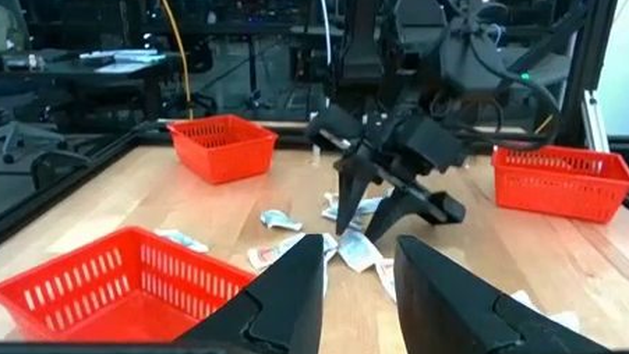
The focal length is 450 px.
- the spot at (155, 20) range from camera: 3.44 metres
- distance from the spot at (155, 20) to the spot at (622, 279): 3.62 metres
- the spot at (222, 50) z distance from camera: 3.39 metres
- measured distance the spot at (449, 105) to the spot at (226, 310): 0.43 metres
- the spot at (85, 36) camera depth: 3.29 metres
